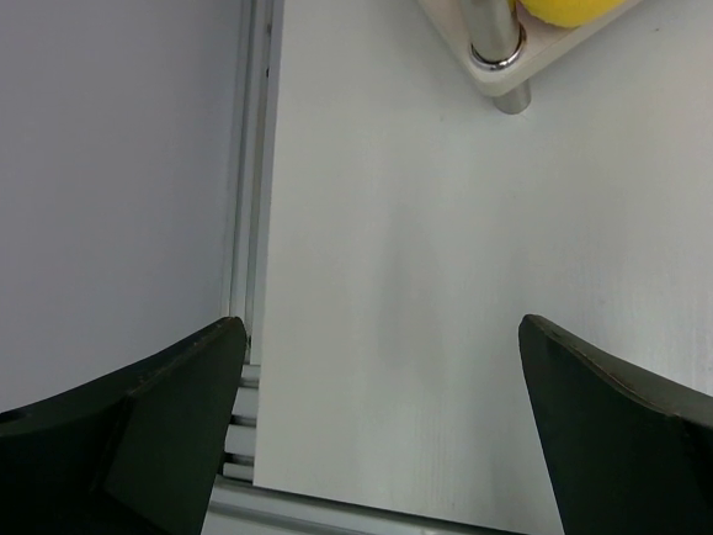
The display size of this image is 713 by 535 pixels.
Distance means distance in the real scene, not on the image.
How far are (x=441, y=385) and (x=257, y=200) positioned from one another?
0.719 ft

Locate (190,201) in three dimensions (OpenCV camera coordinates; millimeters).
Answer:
(-141, -56, 414)

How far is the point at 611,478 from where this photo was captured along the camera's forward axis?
3.46 inches

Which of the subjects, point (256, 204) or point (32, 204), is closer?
point (32, 204)

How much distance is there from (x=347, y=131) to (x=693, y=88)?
22.2 cm

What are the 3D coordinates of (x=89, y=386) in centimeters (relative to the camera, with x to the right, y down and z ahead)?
(-5.1, 2.3, 9.4)

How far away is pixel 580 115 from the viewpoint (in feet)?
0.959

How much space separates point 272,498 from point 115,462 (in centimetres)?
29.7

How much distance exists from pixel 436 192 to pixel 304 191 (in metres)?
0.104

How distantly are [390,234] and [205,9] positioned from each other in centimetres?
27.7

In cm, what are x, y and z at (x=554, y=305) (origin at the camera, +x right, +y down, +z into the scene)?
(11.9, 2.3, 28.4)

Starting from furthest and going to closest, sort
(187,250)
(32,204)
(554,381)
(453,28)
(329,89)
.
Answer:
(187,250) > (329,89) > (32,204) > (453,28) > (554,381)

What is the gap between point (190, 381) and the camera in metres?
0.111

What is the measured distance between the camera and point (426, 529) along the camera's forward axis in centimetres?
29.7

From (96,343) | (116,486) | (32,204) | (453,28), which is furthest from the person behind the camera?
(96,343)

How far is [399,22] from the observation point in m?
0.354

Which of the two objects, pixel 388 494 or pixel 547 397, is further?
pixel 388 494

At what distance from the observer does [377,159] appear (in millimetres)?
347

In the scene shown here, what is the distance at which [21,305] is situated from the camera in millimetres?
291

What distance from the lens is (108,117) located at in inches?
13.56

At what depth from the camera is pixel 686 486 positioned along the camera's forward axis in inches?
2.57

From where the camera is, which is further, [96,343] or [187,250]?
[187,250]

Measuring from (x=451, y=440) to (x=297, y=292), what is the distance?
0.492 feet
